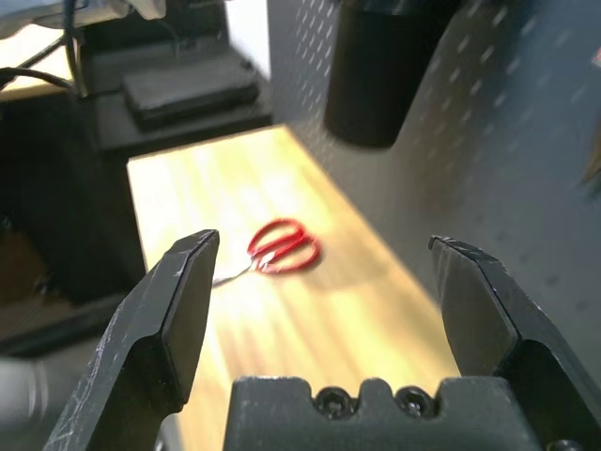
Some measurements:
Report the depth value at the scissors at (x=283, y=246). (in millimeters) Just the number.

486

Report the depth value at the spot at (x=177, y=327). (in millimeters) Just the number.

88

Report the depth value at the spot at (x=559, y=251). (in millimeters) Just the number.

259

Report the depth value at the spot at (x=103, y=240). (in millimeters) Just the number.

968

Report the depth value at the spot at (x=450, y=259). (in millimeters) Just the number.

112

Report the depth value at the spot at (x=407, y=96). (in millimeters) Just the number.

262

